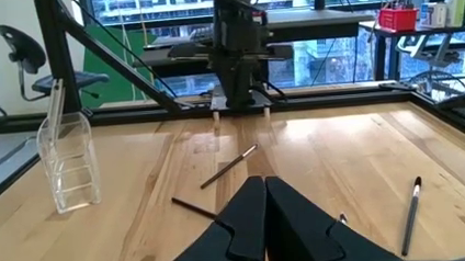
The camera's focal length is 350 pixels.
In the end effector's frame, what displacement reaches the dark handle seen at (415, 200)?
Go 19.9 centimetres to the right, 16.7 centimetres down and 25.9 centimetres forward.

